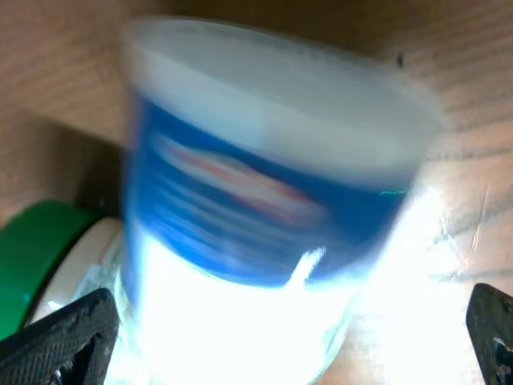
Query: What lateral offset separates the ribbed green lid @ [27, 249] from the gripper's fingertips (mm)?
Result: Left by 87 mm.
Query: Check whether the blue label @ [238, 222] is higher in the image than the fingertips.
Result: Yes.
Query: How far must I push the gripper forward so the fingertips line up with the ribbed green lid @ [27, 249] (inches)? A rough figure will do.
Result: 1 in.
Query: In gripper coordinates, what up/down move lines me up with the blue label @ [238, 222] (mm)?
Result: Up by 20 mm.
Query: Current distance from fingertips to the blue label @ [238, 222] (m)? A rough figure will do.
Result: 0.03 m.
